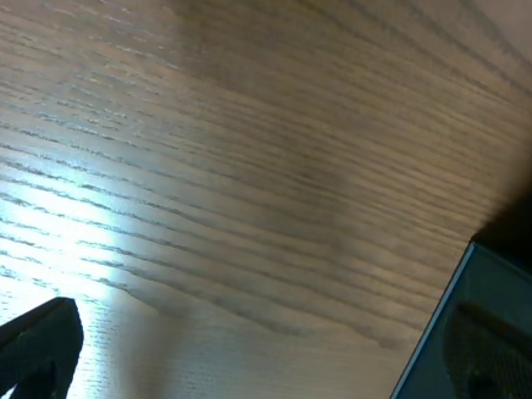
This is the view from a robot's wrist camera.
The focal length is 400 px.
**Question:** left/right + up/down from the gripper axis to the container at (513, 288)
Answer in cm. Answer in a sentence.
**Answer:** In the gripper's own frame, pointing the fingers straight at the container at (513, 288) calls for a shift of 15.7 centimetres right and 9.4 centimetres down.

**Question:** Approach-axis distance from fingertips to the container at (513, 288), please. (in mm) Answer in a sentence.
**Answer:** The container at (513, 288) lies ahead of the gripper tips, along the gripper axis, by 118 millimetres.

